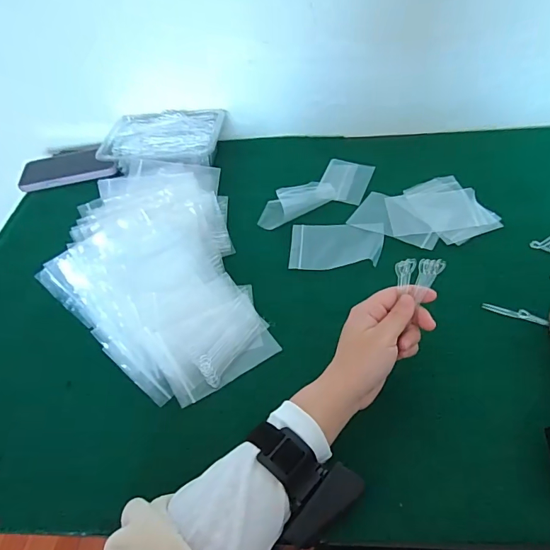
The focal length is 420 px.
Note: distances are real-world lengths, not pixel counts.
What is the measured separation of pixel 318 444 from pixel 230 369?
0.15 metres

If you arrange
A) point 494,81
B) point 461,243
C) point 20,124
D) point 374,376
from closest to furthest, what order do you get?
point 374,376 < point 461,243 < point 494,81 < point 20,124

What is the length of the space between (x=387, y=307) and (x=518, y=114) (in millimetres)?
469

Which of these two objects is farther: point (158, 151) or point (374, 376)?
point (158, 151)

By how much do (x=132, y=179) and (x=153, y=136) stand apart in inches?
4.61

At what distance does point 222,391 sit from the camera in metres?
0.44

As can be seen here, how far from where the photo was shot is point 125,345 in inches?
17.13

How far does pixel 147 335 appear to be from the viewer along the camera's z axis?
43.8cm

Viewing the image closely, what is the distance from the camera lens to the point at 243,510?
0.949 ft

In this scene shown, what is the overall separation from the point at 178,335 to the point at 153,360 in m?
0.04

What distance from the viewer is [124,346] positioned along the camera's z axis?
43.5cm

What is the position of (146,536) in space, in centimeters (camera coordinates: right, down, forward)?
(-8.6, 17.6, 27.1)

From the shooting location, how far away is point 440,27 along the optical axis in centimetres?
63.2

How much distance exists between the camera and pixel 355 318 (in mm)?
370

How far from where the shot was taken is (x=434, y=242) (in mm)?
523

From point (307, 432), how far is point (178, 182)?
38.3 cm

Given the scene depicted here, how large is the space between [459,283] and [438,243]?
6.7 centimetres

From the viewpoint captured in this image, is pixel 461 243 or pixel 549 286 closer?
pixel 549 286

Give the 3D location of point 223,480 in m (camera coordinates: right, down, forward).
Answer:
(-0.040, 0.159, 0.310)

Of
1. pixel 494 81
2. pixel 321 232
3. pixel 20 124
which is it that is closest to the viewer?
pixel 321 232

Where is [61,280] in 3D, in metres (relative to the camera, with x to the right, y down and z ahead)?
(-0.232, 0.011, 0.495)

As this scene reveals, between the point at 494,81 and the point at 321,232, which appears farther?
the point at 494,81

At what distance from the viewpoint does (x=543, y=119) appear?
64.8 centimetres
